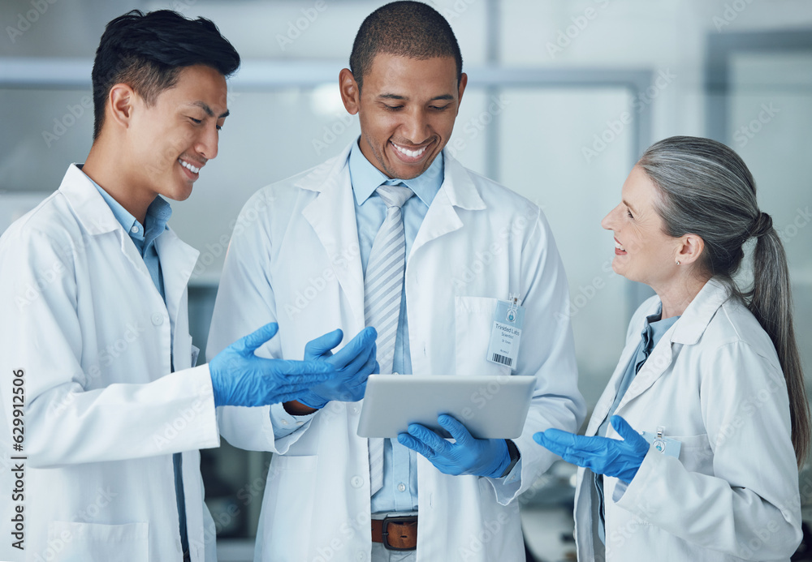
The blue latex glove at (261,374) and the striped necktie: which one is nearer to the camera?
The blue latex glove, I think.
From the camera's point of view, which is nearer: the spot at pixel (101,404) or the id badge at (506,332)?
The nearer one is the spot at pixel (101,404).
How much distance separates the camera from the digital tablet, in feet? No need to be exact.
Maybe 5 ft.
the depth at the spot at pixel (212,378), in feet? No need to be exact.
Roughly 5 ft from the viewpoint.
